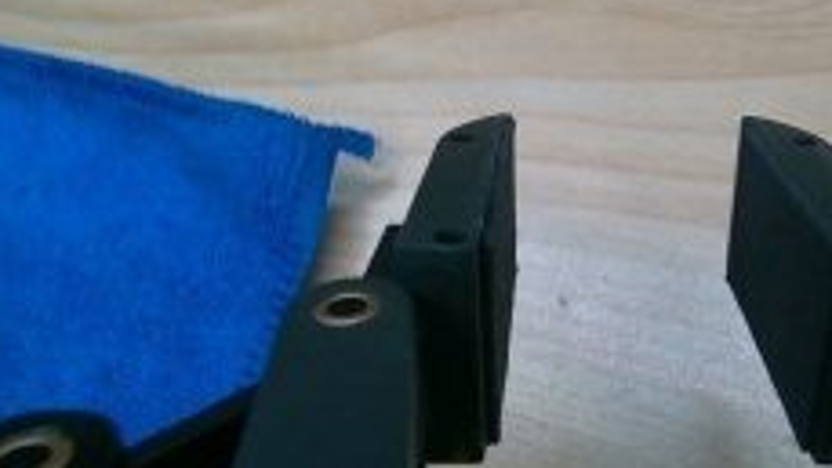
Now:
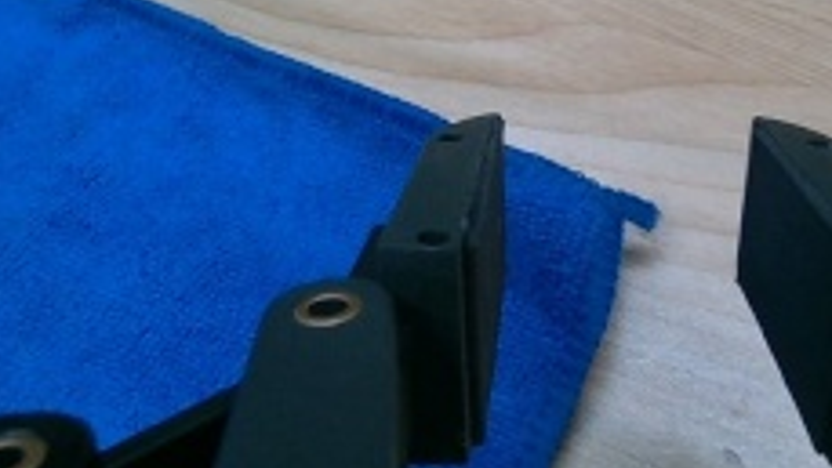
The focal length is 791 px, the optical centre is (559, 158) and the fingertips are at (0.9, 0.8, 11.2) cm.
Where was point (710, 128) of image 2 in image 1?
[447, 61]
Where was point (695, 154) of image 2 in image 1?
[431, 86]
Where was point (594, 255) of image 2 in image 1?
[306, 188]
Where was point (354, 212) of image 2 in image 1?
[101, 186]
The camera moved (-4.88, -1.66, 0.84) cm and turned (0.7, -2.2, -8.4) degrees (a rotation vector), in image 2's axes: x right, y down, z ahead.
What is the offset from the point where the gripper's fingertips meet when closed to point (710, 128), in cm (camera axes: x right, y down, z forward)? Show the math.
Match in image 1: (447, 61)
Lens distortion: small
Without the rotation = (447, 61) rotated by (-0.7, 2.2, 8.4) degrees = (492, 58)
Shift in x = 492 - 710 = -218 px
Pixels from centre = 492 - 559 = -67 px
Depth = (focal length * move right - pixels from centre * move ahead) / shift = (791 * (-4.88) - (-67) * 0.84) / (-218) = (-3860.08 - (-56.28)) / (-218) = -3803.8 / (-218) = 17.4 cm
Right of the camera = (x - centre x) * depth / focal length = (710 - 559) * 17.4 / 791 = 3.3 cm
Down from the camera = (y - centre y) * depth / focal length = (128 - 158) * 17.4 / 791 = -0.7 cm
From the fingertips = (right, down, depth) - fingertips = (3.3, -0.7, 17.4) - (0.9, 0.8, 11.2) = (2.4, -1.5, 6.2) cm
Between the fingers? no
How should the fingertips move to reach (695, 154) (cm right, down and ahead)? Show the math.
Match in image 1: (431, 86)
Lens distortion: small
Without the rotation = (431, 86) rotated by (-0.7, 2.2, 8.4) degrees = (473, 80)
Shift in x = 473 - 695 = -222 px
Pixels from centre = 473 - 559 = -86 px
Depth = (focal length * move right - pixels from centre * move ahead) / shift = (791 * (-4.88) - (-86) * 0.84) / (-222) = (-3860.08 - (-72.24)) / (-222) = -3787.84 / (-222) = 17.1 cm
Right of the camera = (x - centre x) * depth / focal length = (695 - 559) * 17.1 / 791 = 2.9 cm
Down from the camera = (y - centre y) * depth / focal length = (154 - 158) * 17.1 / 791 = -0.1 cm
From the fingertips = (right, down, depth) - fingertips = (2.9, -0.1, 17.1) - (0.9, 0.8, 11.2) = (2.0, -0.9, 5.9) cm
Between the fingers? no
